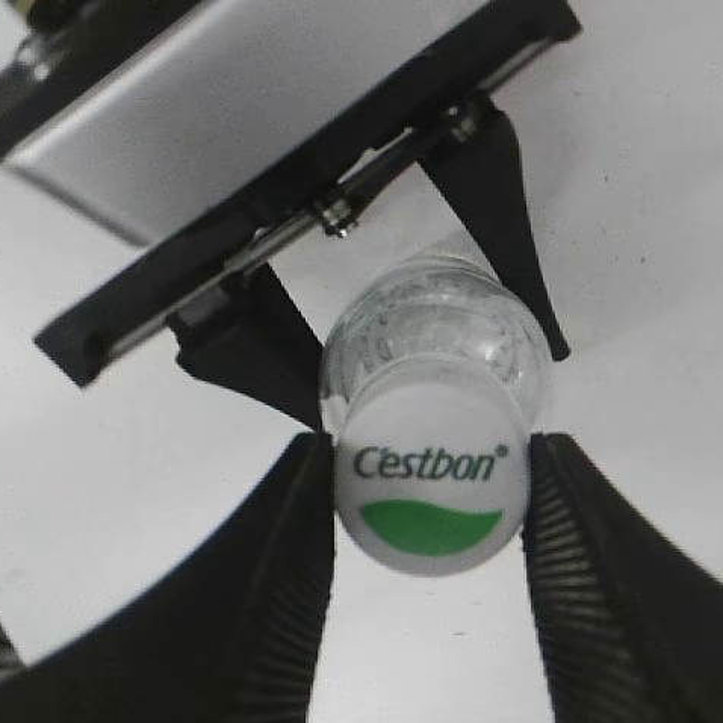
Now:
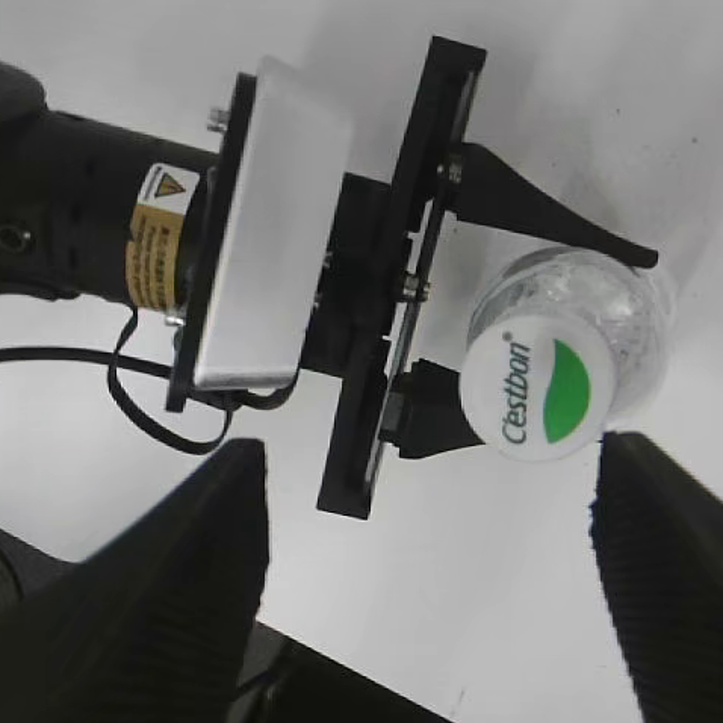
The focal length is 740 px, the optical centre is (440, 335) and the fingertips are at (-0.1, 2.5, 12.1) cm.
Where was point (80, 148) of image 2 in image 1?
out of view
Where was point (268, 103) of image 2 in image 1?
out of view
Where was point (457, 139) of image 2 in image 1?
[484, 92]
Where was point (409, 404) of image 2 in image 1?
[233, 318]
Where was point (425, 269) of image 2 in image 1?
[361, 205]
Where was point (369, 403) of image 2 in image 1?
[185, 282]
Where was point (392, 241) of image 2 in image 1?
[349, 146]
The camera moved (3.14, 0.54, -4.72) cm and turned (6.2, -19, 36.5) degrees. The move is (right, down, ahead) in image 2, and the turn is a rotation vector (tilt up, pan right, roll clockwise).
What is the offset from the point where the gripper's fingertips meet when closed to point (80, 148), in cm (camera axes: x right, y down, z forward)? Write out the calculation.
In image 1: out of view, so can't triangulate
Depth: about 21.8 cm
Right of the camera: about -10.5 cm
Down from the camera: about -5.4 cm
Offset = (right, down, depth) - fingertips = (-10.5, -5.4, 21.8) - (-0.1, 2.5, 12.1) = (-10.4, -7.9, 9.7) cm
Would closing now pinch that exact spot? no
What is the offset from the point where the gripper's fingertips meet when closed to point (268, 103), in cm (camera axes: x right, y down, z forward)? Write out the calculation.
In image 1: out of view, so can't triangulate
Depth: about 15.0 cm
Right of the camera = (x - centre x) * depth / focal length = (268 - 440) * 15.0 / 740 = -3.5 cm
Down from the camera = (y - centre y) * depth / focal length = (103 - 335) * 15.0 / 740 = -4.7 cm
Offset = (right, down, depth) - fingertips = (-3.5, -4.7, 15.0) - (-0.1, 2.5, 12.1) = (-3.4, -7.2, 2.9) cm
Would closing now pinch that exact spot? no
